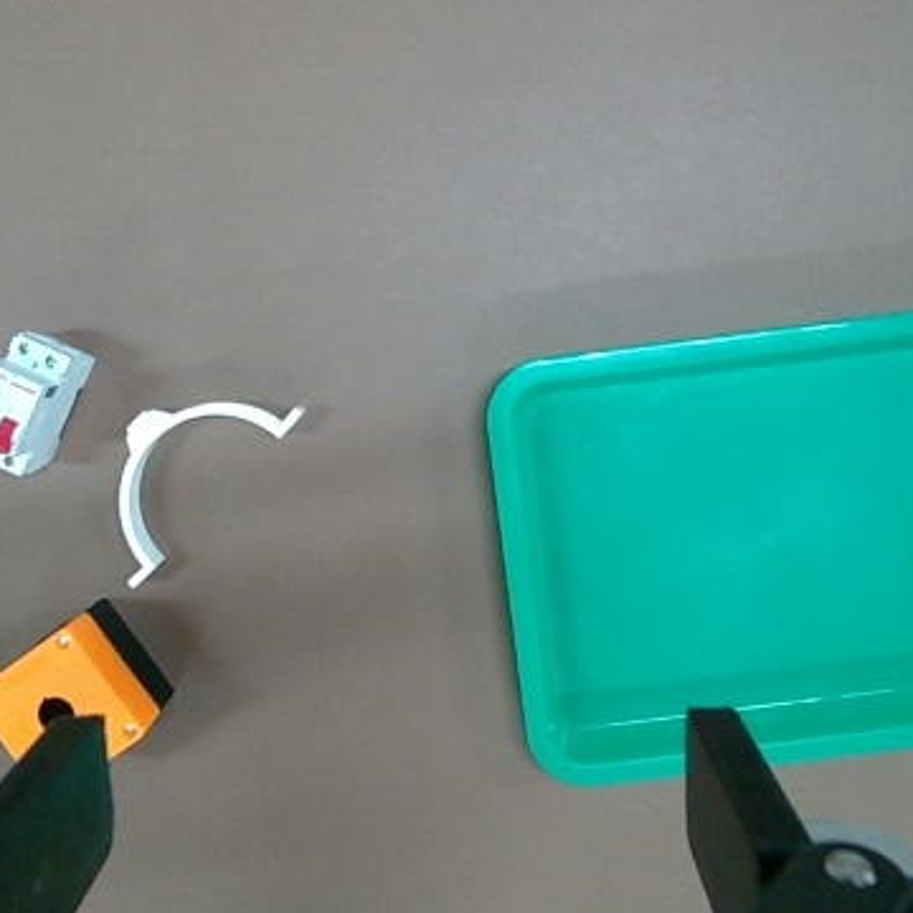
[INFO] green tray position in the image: (521, 521)
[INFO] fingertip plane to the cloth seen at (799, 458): no cloth visible
